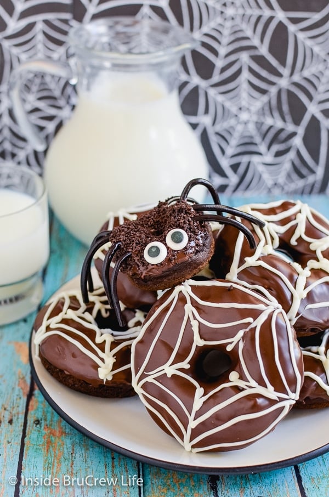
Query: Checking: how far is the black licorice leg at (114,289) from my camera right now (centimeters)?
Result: 46.2 cm
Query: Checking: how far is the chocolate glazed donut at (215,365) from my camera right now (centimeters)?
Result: 47.4 cm
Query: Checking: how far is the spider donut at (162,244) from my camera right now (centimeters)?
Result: 44.8 cm
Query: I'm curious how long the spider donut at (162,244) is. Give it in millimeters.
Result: 96 mm
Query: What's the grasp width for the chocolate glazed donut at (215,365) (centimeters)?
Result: 8.7 cm
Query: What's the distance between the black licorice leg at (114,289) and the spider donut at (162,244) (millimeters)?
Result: 38 mm
